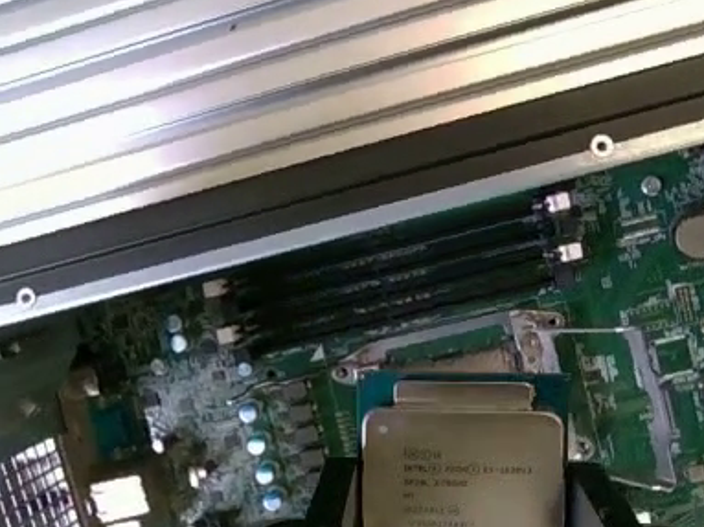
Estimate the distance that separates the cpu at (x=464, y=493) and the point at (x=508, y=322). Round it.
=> I'd say 18 centimeters.
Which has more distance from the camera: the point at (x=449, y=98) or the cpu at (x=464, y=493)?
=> It would be the point at (x=449, y=98).
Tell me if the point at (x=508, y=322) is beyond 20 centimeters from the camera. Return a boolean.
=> True
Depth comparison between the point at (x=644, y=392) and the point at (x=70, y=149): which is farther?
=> The point at (x=70, y=149) is deeper.
